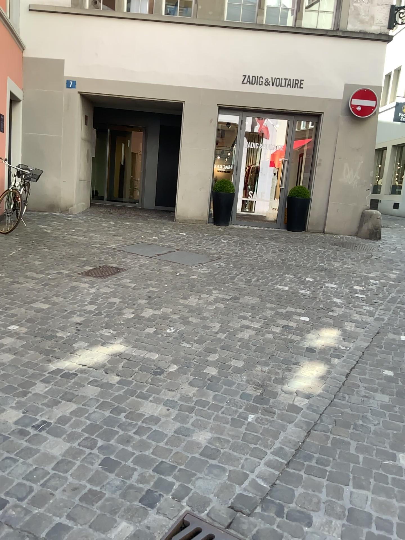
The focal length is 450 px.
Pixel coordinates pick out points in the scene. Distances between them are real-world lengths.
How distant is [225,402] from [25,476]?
1.14 metres

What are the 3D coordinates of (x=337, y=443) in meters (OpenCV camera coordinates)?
(0.69, 0.90, 2.32)

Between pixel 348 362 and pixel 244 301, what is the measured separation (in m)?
1.44

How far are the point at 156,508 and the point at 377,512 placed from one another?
921mm

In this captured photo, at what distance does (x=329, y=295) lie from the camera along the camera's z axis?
15.9ft

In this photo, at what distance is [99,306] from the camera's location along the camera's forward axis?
4078mm

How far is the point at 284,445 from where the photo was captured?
2287 millimetres

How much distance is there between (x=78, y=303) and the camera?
13.4ft

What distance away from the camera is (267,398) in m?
2.71

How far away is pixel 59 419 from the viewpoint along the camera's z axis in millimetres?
2365

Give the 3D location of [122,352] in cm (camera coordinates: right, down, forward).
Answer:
(-58, 60, 319)

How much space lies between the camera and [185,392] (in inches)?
107

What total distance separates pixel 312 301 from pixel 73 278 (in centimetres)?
253

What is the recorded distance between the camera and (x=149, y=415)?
2463 mm

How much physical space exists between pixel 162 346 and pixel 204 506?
1.57 metres

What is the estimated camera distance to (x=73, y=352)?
314cm

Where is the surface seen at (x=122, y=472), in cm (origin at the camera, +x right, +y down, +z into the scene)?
(-36, 92, 202)

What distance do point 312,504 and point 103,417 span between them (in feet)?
3.73
